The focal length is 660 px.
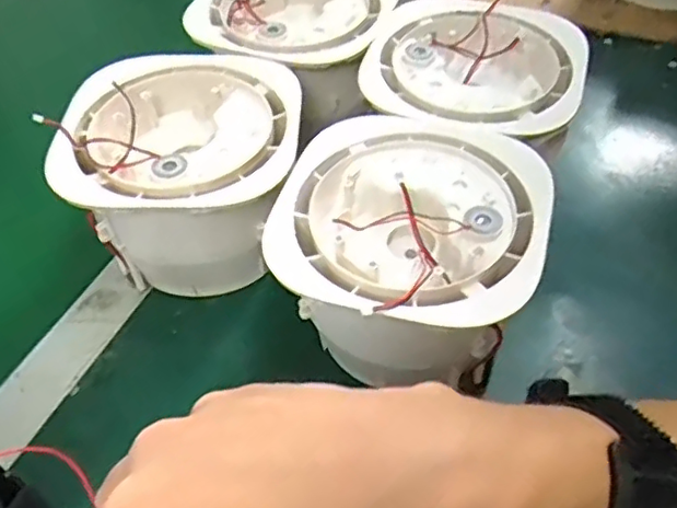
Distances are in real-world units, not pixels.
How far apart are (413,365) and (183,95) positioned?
0.235 metres

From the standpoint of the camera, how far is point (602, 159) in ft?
1.719

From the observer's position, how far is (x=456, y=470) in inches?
7.06

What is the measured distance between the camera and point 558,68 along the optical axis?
422 mm

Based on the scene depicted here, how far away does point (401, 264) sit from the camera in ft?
1.183

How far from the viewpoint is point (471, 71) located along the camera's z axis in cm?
46.1

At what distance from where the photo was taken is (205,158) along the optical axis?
0.416 metres

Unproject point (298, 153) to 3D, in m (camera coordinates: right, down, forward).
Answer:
(-0.023, -0.056, 0.369)

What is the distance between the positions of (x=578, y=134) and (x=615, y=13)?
262mm

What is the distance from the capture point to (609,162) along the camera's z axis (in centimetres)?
52.3

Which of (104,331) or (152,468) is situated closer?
(152,468)

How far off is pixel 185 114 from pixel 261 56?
0.065 m

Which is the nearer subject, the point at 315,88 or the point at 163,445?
the point at 163,445

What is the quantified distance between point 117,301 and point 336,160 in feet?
0.571

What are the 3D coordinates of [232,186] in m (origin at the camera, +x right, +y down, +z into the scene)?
(-0.058, -0.037, 0.366)

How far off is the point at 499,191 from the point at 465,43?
16.7cm

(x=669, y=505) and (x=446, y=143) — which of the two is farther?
(x=446, y=143)

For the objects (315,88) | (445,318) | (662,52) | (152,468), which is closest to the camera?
(152,468)

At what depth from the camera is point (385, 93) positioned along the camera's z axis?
409mm

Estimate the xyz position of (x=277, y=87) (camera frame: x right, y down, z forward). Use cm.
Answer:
(-3.9, -10.6, 42.0)

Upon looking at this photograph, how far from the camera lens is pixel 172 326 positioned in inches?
16.52

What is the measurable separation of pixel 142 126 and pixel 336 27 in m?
0.150

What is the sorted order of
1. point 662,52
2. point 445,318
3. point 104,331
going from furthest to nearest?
point 662,52
point 104,331
point 445,318
